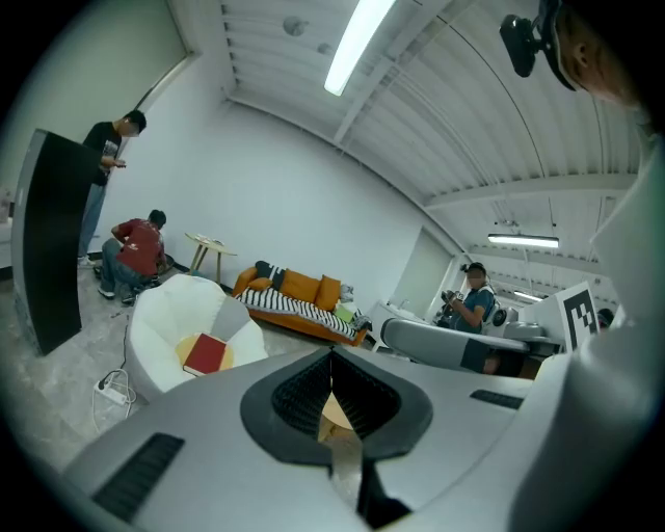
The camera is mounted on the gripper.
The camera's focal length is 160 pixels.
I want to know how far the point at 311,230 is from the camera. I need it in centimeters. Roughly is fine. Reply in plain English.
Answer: The point at 311,230 sits 228 cm from the camera.
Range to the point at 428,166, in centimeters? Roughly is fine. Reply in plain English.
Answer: The distance from the camera to the point at 428,166 is 185 cm.
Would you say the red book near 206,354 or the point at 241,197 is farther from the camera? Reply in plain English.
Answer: Comparing the point at 241,197 and the red book near 206,354, the more distant object is the point at 241,197.
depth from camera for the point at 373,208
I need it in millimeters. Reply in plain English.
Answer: From where the picture was taken, the point at 373,208 is about 2492 mm away.
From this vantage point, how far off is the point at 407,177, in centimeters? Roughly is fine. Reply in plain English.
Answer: The point at 407,177 appears at a camera distance of 231 cm.
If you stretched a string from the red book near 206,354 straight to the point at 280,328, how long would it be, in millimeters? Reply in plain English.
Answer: The Euclidean distance from the red book near 206,354 to the point at 280,328 measures 1237 mm.
